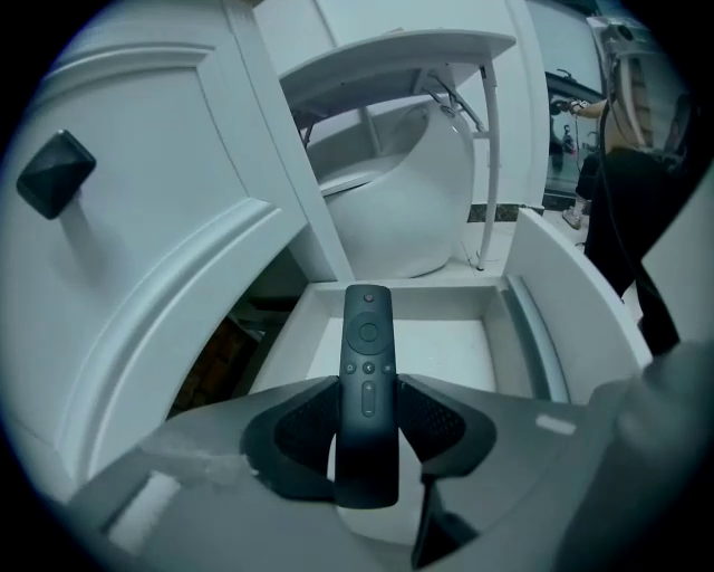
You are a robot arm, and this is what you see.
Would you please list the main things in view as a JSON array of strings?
["remote control", "gripper", "open drawer", "white cabinet door", "dark knob", "white table", "white curved chair", "person"]
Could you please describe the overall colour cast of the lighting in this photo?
Cool and slightly bluish-green.
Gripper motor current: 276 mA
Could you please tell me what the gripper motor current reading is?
The gripper motor current is 276 mA.
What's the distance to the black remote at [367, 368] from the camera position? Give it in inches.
3.9 inches
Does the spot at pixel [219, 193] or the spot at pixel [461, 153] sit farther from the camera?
the spot at pixel [461, 153]
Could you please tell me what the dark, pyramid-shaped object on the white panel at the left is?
It is a knob for pulling the panel open.
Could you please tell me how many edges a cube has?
A cube has twelve edges.
